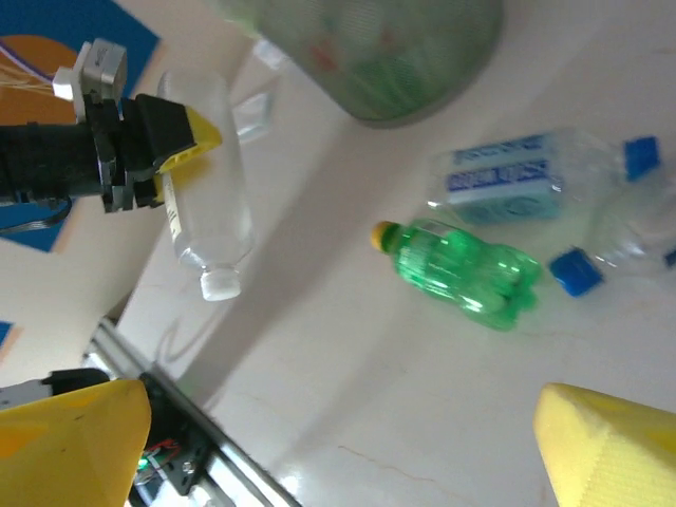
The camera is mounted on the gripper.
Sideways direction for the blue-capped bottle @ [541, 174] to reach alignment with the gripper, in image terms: left.
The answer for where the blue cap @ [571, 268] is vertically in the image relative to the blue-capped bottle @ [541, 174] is down.
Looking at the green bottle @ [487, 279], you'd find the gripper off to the left in this shot.
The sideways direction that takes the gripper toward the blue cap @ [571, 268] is right.
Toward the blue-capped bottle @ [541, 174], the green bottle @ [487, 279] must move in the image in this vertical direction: up.
